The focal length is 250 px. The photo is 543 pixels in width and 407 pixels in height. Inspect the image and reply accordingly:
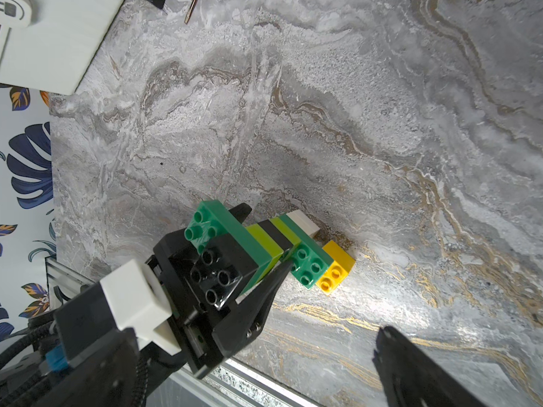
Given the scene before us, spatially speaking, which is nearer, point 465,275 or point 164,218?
point 465,275

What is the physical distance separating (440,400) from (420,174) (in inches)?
7.85

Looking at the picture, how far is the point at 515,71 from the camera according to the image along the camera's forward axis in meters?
0.196

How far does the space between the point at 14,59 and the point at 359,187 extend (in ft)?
1.876

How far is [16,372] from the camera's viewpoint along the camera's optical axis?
14.8 cm

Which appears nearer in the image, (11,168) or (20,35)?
(20,35)

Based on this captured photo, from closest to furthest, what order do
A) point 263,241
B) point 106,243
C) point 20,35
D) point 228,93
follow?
point 263,241, point 228,93, point 20,35, point 106,243

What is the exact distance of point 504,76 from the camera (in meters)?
0.199

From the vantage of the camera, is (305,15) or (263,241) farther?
(305,15)

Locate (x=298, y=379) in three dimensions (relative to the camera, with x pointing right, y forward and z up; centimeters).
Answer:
(3.2, 30.5, -20.2)

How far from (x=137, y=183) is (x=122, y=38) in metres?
0.238

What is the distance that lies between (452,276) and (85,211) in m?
0.639

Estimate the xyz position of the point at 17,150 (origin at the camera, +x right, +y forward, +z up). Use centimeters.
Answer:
(-61.1, 56.0, 12.0)

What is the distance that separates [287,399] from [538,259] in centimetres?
29.1

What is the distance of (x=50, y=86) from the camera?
0.460 metres

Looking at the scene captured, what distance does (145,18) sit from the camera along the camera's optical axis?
1.265 ft

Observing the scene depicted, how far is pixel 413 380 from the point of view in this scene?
79 millimetres

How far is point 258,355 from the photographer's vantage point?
1.083ft

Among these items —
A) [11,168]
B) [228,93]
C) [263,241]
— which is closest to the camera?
[263,241]

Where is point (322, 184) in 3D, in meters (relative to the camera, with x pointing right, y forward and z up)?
(0.056, 0.273, 0.020)

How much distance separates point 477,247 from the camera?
21.6 cm

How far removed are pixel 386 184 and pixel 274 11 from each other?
222 mm

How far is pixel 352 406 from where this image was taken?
0.276 metres
